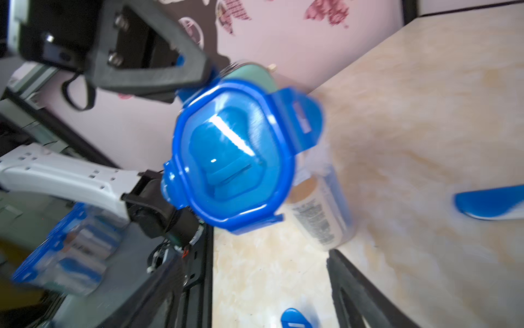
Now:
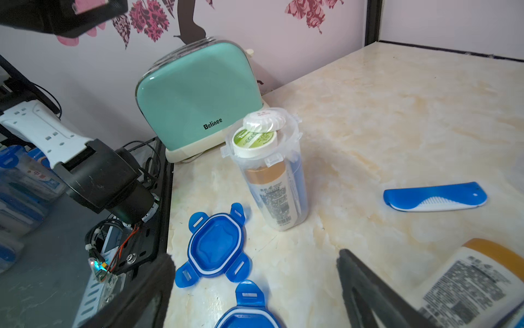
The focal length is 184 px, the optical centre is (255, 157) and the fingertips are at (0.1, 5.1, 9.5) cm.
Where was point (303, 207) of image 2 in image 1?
[349, 222]
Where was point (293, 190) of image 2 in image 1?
[332, 204]
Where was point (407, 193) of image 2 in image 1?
[489, 195]
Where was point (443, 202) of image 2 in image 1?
out of view
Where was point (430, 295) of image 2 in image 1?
out of view
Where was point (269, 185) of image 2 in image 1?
[302, 203]
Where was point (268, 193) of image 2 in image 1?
[301, 212]
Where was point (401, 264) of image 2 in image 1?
[494, 292]
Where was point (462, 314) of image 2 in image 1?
out of view
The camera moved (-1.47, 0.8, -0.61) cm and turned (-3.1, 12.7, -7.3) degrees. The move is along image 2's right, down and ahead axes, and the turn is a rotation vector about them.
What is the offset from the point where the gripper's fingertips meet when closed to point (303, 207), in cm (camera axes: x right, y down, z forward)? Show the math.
Match in image 1: (349, 222)
Lens distortion: small
With the camera's turn undone = (349, 222) rotated by (3.1, -12.7, 7.3) degrees = (294, 214)
Parallax in x = 294 - 303 = -9 px, too small to triangulate
Depth by eye ≈ 24.2 cm
Right of the camera ≈ 6.4 cm
Down from the camera ≈ 6.0 cm
Offset = (right, down, depth) - fingertips = (6.4, 6.0, 24.2) - (0.1, 5.1, 9.5) = (6.3, 0.9, 14.7) cm
If I closed now, would that point be between the fingertips? no
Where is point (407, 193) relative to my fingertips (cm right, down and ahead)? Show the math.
Match in image 1: (489, 195)
Lens distortion: small
With the camera's turn undone = (489, 195) rotated by (3.1, -12.7, 7.3) degrees = (399, 199)
Parallax in x = 399 - 407 = -8 px, too small to triangulate
Depth by eye ≈ 23.1 cm
Right of the camera ≈ 19.2 cm
Down from the camera ≈ 4.2 cm
Offset = (right, down, depth) - fingertips = (19.2, 4.2, 23.1) - (0.1, 5.1, 9.5) = (19.1, -0.9, 13.6) cm
If I closed now, would that point be between the fingertips? no
